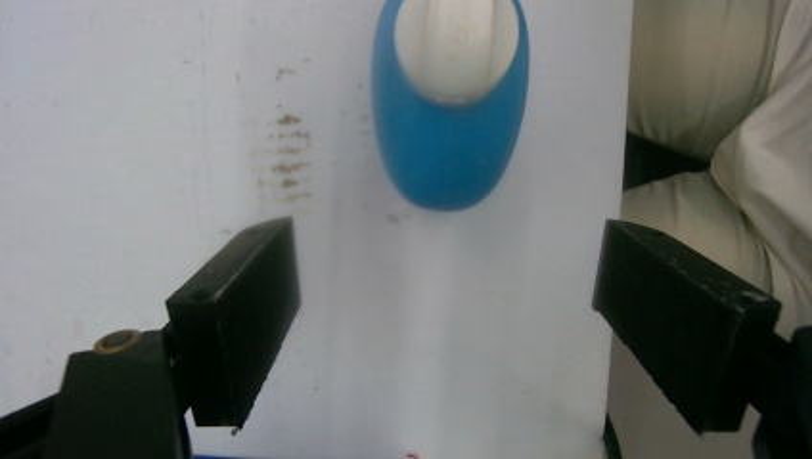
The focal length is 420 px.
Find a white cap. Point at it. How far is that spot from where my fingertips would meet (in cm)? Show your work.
Where the fingertips would meet: pixel (441, 257), depth ≈ 11.4 cm
White cap: pixel (454, 33), depth ≈ 10.2 cm
Ahead = object depth − fingertip depth = 10.2 − 11.4 = -1.2 cm
Right of the fingertips ≈ 0.2 cm
Down from the fingertips ≈ -5.6 cm
Total distance = √(ahead² + right² + down²) = √((-1.2)² + 0.2² + (-5.6)²) = 5.7 cm
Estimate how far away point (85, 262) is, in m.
0.32
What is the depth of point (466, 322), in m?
0.31
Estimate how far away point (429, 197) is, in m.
0.15
